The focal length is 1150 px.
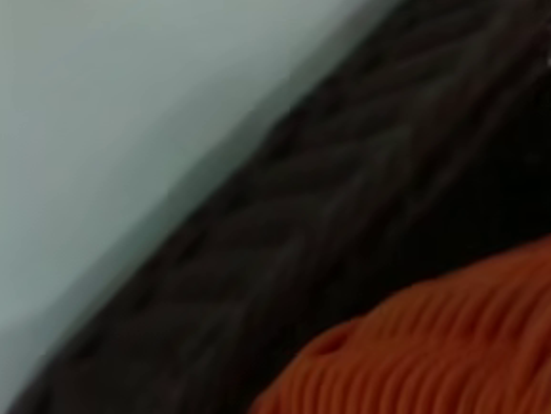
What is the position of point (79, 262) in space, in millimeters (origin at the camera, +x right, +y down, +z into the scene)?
(-53, 15, 307)

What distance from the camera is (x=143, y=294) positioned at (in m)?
0.299

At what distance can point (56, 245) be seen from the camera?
30.1 cm

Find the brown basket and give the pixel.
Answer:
(302,317)

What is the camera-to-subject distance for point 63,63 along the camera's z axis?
29.3 cm

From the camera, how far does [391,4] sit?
0.382 m

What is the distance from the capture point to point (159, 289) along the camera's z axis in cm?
29.5

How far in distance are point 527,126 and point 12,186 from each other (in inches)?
7.72

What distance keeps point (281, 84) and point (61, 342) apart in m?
0.105

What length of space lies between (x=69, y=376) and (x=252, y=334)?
0.060m

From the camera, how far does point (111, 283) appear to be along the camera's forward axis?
12.47 inches

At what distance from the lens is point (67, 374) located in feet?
0.945

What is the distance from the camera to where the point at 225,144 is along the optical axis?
339mm

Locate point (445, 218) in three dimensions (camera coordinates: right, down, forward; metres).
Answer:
(0.058, 0.004, 0.402)

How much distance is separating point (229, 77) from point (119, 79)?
0.135 feet
